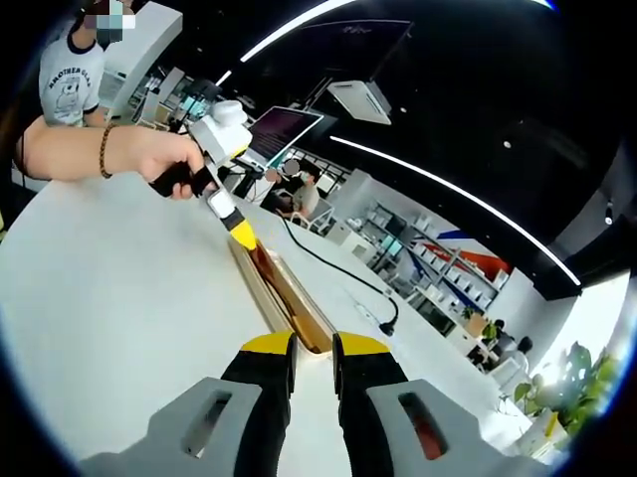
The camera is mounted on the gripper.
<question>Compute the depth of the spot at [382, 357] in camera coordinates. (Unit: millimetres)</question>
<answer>about 81 millimetres</answer>
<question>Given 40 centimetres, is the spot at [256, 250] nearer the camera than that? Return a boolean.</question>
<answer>true</answer>
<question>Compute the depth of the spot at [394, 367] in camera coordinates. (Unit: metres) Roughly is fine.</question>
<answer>about 0.07 metres</answer>
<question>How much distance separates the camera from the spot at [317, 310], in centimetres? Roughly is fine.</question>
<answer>about 31 centimetres</answer>
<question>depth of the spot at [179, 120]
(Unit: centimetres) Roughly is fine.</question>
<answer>about 290 centimetres</answer>
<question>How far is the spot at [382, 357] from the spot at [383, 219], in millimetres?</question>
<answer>about 5415 millimetres</answer>
